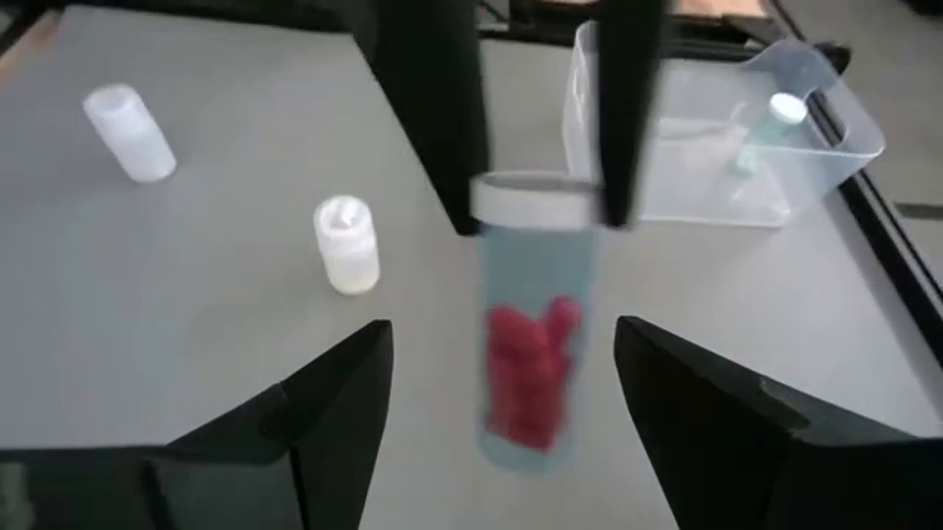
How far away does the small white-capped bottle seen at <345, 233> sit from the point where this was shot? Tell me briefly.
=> 26.2 centimetres or so.
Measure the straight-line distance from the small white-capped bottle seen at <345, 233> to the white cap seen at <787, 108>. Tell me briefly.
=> About 33.1 centimetres.
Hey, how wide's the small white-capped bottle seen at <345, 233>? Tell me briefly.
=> Approximately 3.2 centimetres.
